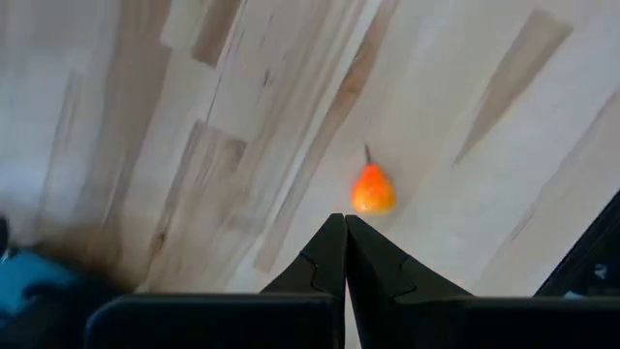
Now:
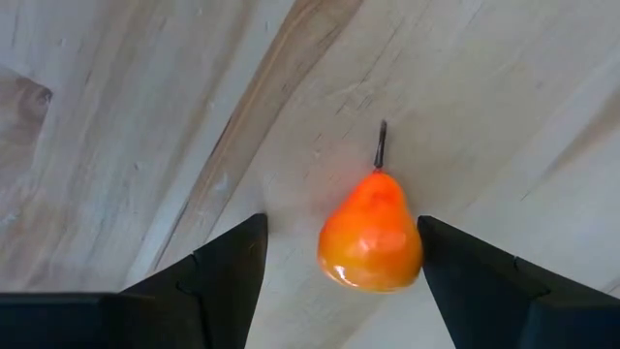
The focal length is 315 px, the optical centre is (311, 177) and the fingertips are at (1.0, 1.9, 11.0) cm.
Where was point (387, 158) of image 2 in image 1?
[373, 158]
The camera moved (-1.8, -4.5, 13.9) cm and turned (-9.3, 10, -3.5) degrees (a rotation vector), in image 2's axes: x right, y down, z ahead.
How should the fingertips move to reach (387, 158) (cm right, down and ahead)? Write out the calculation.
Same point in image 1: (373, 158)
Lens distortion: small
Without the rotation = (373, 158) rotated by (9.3, -10, 3.5) degrees = (321, 109)
Shift in x = 321 - 387 = -66 px
Pixels from centre = 321 - 311 = 10 px
Depth = (focal length * move right - pixels from centre * move ahead) / shift = (315 * (-1.8) - 10 * 13.9) / (-66) = (-567 - 139) / (-66) = -706 / (-66) = 10.7 cm
Right of the camera = (x - centre x) * depth / focal length = (387 - 311) * 10.7 / 315 = 2.6 cm
Down from the camera = (y - centre y) * depth / focal length = (158 - 177) * 10.7 / 315 = -0.6 cm
Offset = (right, down, depth) - fingertips = (2.6, -0.6, 10.7) - (1.0, 1.9, 11.0) = (1.6, -2.5, -0.3) cm
If I closed now, would that point be between the fingertips? no
